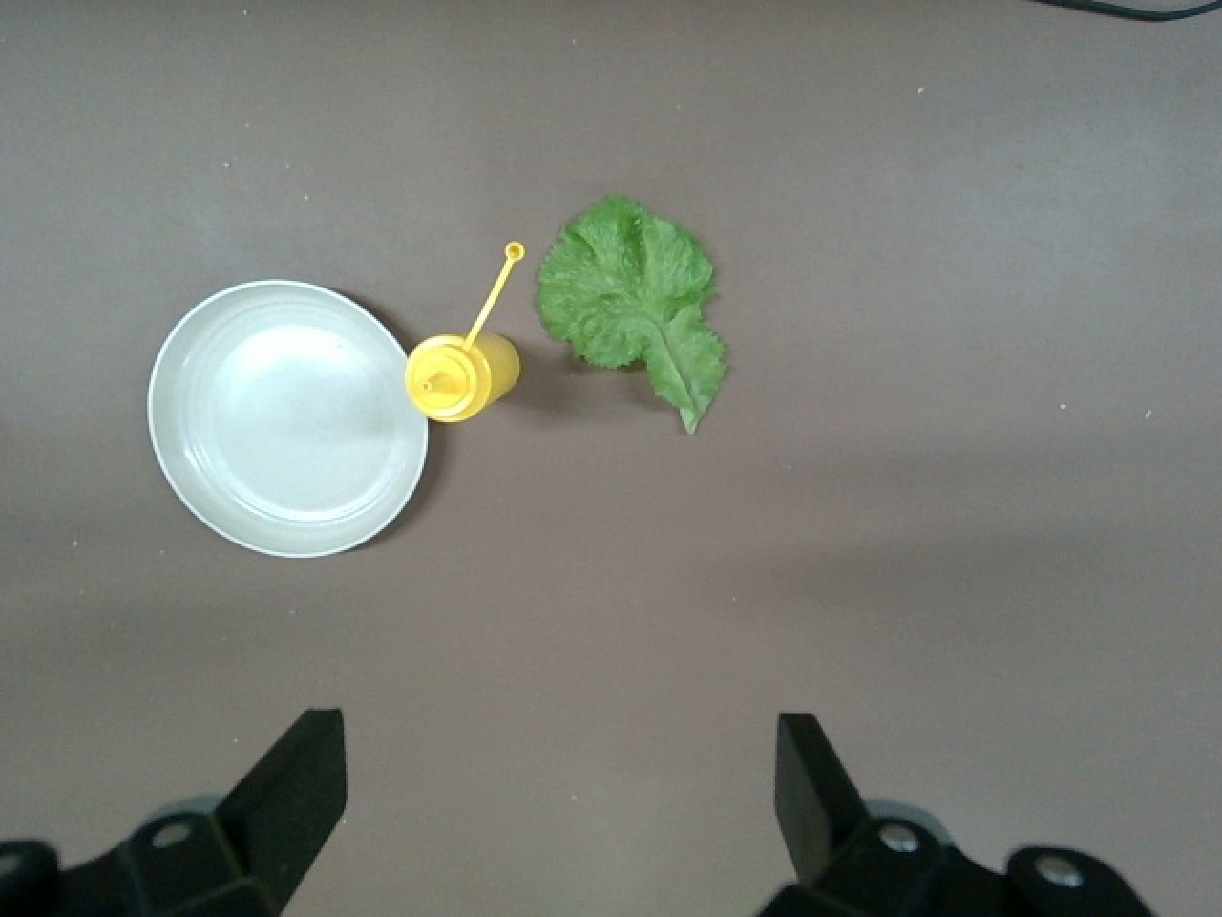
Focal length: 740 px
<question>Which of these is closer to the viewer: the yellow squeeze bottle or the leaf at column 625, row 276?</question>
<answer>I'd say the yellow squeeze bottle.</answer>
<question>How wide is the leaf at column 625, row 276, so I know how far to open the claw? (Unit: mm)</question>
<answer>141 millimeters</answer>
